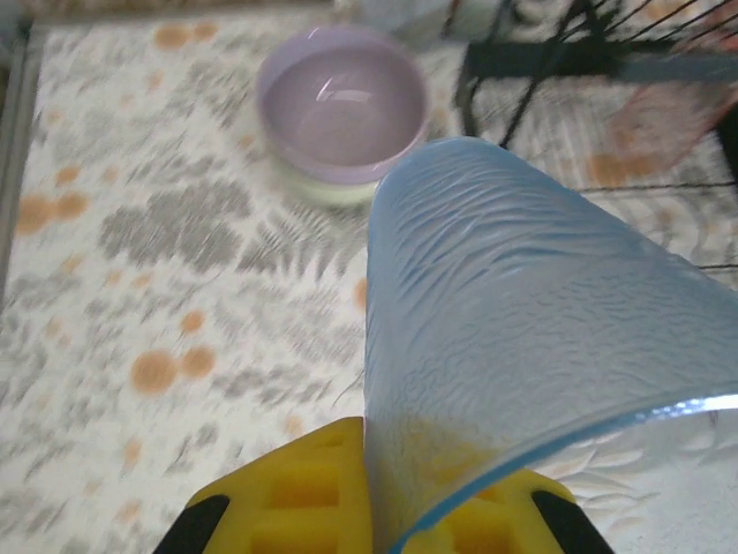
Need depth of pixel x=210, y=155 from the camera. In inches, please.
Depth: 19.1 inches.
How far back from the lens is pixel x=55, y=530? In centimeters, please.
Roughly 36.0 centimeters.
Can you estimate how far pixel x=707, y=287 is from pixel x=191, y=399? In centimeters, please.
Estimated: 40.5 centimeters.
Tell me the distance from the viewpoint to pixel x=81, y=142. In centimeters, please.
I'd estimate 48.7 centimeters.
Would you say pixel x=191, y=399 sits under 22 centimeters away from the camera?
No
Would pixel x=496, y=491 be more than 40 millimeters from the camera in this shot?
Yes
